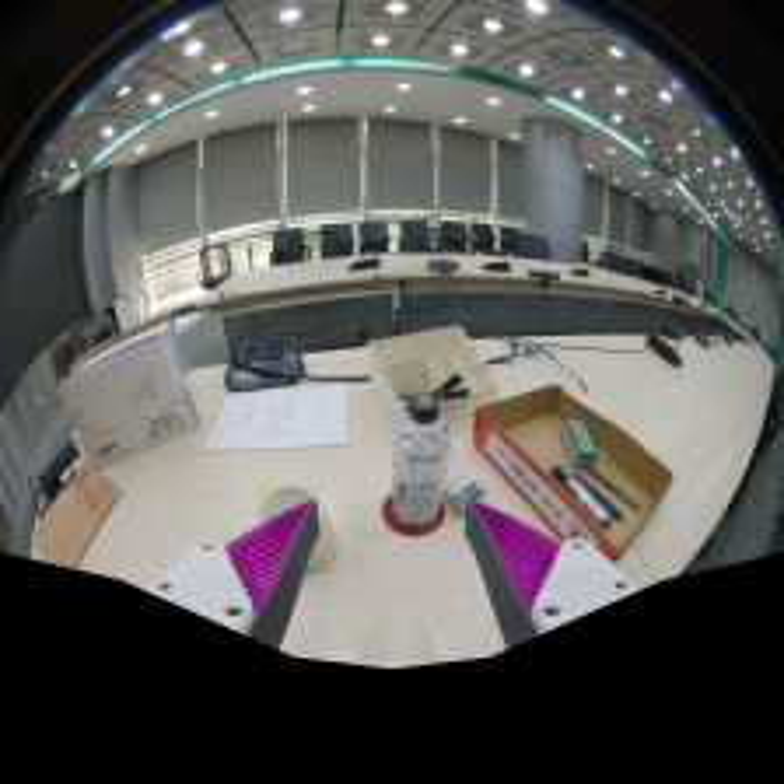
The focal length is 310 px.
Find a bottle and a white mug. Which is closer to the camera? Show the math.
Bottle: at (421, 442), depth ~ 31.0 cm
White mug: at (281, 498), depth ~ 34.5 cm
Comparison: 31.0 < 34.5
Closer to the camera: bottle
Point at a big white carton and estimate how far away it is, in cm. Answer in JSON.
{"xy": [145, 383], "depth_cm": 44.8}
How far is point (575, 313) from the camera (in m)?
2.531
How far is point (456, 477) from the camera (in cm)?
44.0
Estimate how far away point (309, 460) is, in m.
0.507
